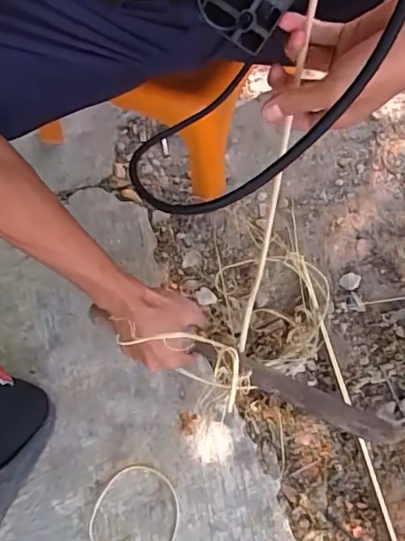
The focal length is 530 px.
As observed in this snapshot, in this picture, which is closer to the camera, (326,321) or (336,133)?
(326,321)

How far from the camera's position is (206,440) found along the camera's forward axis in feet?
2.300

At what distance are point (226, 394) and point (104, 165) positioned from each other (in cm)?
42.1

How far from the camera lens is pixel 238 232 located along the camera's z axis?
83.4cm

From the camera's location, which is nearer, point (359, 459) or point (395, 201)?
point (359, 459)

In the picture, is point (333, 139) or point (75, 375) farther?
point (333, 139)

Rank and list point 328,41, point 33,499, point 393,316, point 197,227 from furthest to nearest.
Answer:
point 197,227 → point 393,316 → point 33,499 → point 328,41

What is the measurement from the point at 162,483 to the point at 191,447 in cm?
5.7

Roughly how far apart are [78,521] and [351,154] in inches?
26.90

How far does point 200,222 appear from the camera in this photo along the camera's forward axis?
839 mm

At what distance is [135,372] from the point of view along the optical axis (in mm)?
736

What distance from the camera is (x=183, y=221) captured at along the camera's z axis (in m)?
0.835

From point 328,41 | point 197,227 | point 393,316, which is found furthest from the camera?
point 197,227

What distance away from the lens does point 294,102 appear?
1.352 ft

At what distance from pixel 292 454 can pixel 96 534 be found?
271 millimetres

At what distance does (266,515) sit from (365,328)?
0.950 feet

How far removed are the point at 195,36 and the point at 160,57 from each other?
47 millimetres

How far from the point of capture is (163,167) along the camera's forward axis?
0.885m

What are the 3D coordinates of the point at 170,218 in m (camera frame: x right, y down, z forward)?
(-0.050, -0.082, 0.833)

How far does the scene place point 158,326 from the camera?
1.964ft

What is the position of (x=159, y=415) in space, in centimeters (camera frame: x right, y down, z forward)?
(-5.8, 19.5, 71.6)

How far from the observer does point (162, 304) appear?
60.2 cm

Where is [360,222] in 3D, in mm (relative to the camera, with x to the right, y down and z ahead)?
(242, -73, 814)
